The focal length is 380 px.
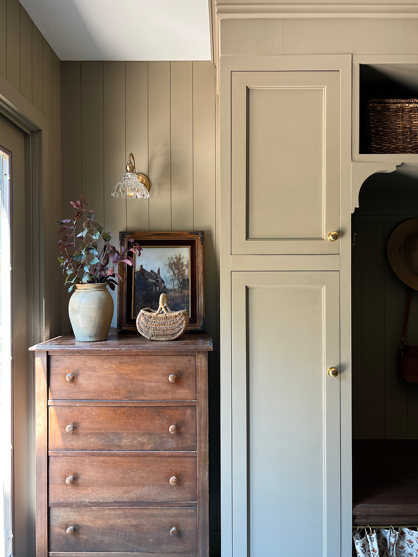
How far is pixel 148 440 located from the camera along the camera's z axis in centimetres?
158

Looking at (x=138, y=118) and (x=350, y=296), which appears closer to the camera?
(x=350, y=296)

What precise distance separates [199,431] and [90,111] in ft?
5.69

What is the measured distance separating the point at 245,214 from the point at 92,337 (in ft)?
2.79

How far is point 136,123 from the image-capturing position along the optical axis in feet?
6.80

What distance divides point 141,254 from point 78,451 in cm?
98

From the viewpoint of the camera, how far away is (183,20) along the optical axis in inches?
69.5

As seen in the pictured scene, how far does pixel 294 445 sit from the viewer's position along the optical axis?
4.90 ft

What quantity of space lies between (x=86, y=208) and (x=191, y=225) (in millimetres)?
579

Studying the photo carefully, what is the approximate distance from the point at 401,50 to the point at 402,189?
0.68 metres

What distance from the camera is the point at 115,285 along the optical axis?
6.76ft

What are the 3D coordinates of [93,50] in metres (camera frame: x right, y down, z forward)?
(-0.60, -1.19, 1.99)

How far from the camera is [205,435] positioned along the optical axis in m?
1.58

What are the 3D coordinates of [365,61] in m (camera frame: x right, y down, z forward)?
(0.61, -0.84, 1.48)

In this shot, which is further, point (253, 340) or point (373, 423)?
point (373, 423)

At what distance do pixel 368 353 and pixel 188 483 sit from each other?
46.4 inches

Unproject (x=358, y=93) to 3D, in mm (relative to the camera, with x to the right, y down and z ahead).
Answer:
(586, -726, 1502)

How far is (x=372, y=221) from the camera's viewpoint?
210cm

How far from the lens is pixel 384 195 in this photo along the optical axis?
6.74ft

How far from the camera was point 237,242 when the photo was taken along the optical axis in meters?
1.51

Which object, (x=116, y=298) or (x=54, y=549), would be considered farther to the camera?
(x=116, y=298)
